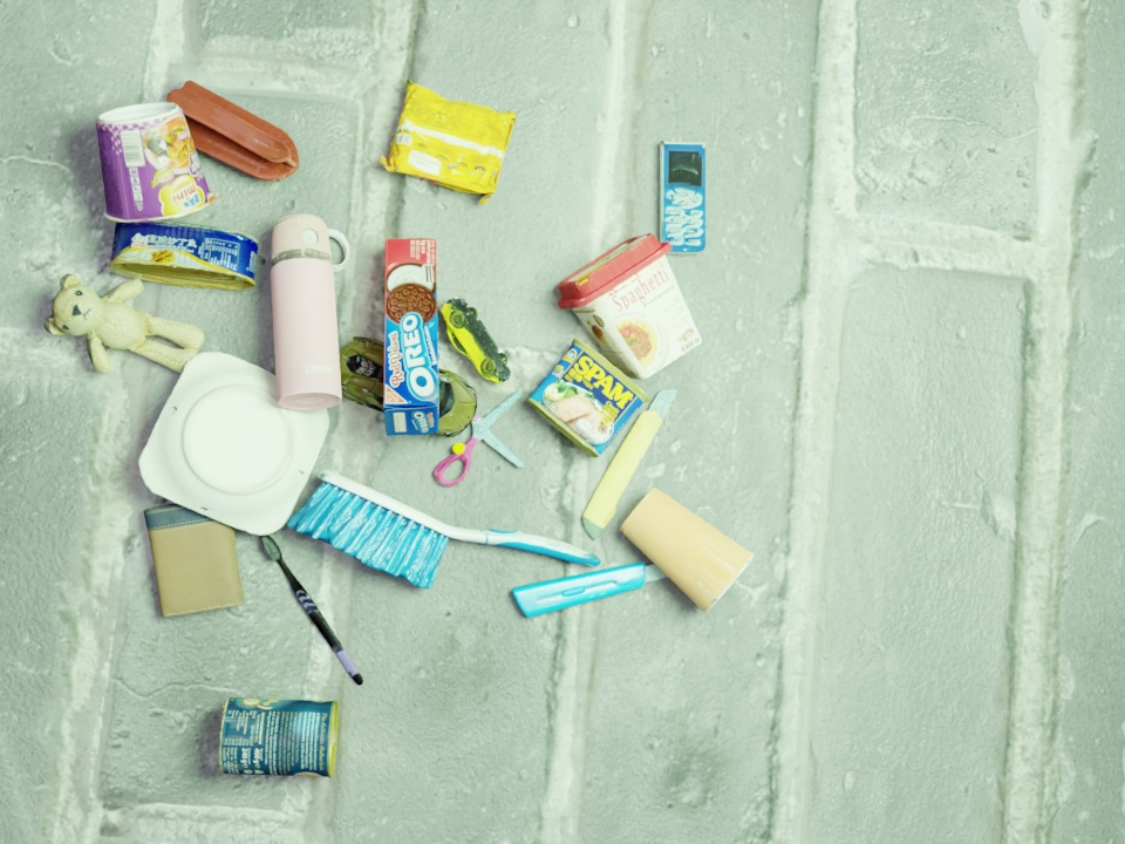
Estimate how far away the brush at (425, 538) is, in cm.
111.5
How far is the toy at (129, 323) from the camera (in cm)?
110.5
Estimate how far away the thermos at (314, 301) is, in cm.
110.9
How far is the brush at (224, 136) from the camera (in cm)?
112.4
